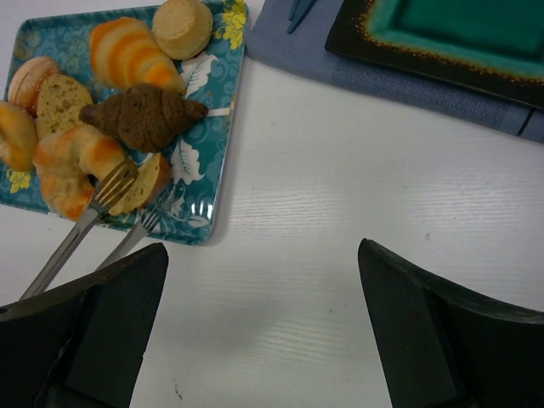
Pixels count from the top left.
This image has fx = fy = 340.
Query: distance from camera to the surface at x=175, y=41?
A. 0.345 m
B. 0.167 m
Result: A
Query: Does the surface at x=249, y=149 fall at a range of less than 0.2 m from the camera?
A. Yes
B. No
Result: B
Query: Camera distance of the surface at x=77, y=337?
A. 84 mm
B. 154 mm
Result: A
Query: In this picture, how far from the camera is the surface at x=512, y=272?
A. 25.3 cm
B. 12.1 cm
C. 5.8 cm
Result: A
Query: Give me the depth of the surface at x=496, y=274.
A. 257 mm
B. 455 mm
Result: A
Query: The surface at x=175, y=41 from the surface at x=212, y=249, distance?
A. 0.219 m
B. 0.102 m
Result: A
